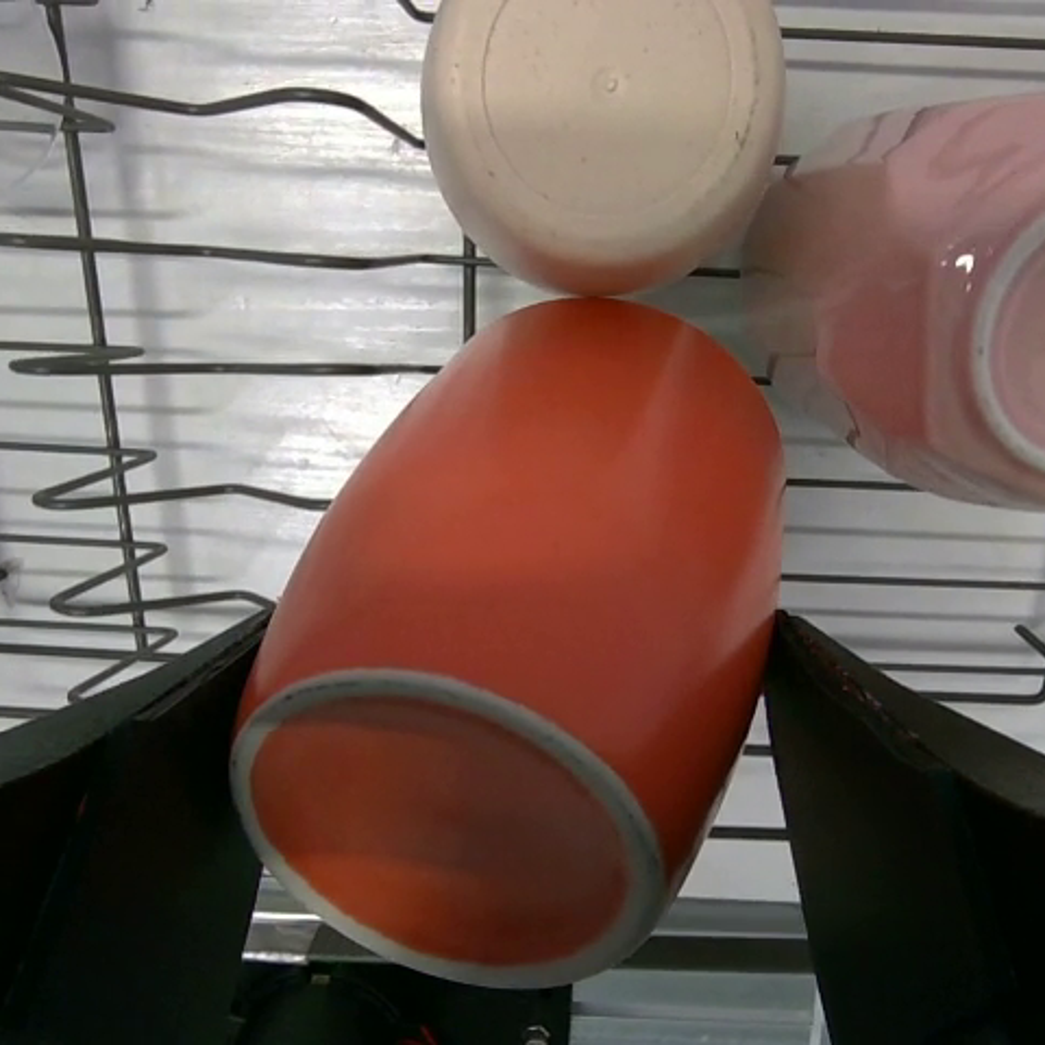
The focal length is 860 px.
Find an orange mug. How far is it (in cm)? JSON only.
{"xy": [508, 680], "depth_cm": 9.4}
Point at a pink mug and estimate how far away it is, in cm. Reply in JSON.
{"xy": [1011, 292], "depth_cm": 13.0}
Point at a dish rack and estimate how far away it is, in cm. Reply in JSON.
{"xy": [101, 621], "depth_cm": 30.5}
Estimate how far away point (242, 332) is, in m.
0.27
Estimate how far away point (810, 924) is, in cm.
11.9
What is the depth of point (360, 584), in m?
0.10
